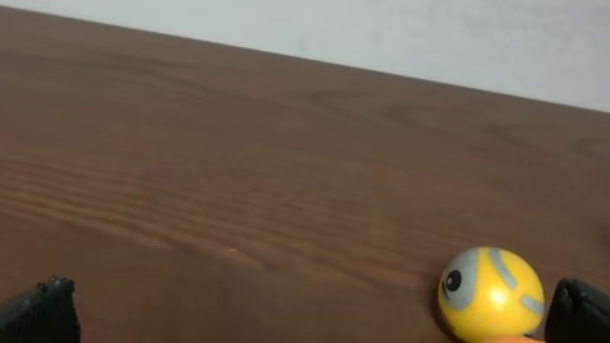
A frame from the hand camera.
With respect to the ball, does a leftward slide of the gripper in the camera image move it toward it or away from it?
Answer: Away from it.
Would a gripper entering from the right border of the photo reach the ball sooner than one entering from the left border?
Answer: Yes.
